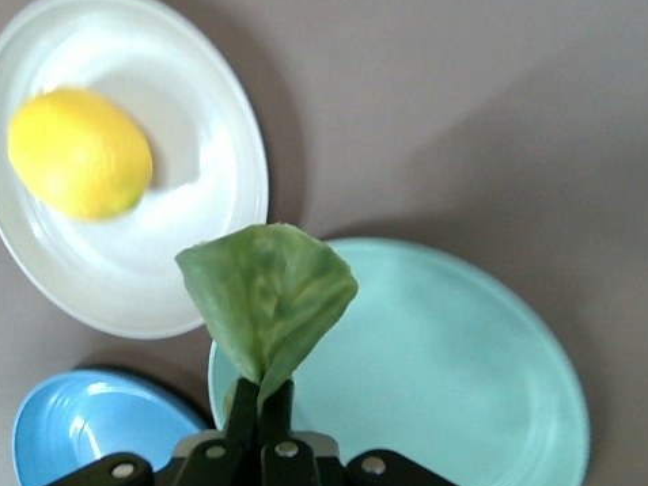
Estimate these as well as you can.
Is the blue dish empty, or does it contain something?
It appears empty.

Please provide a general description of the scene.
A black gripper holds a green leaf above a greyish surface. Around it are a white plate with a yellow lemon on it, a mint-coloured plate and a smaller blue dish.

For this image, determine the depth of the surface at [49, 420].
The depth is 39.3 centimeters.

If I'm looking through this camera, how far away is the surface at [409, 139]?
Depth: 26.0 centimeters.

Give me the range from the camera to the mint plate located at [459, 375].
The camera is 28.3 centimeters from the mint plate located at [459, 375].

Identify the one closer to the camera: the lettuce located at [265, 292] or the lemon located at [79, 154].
It's the lettuce.

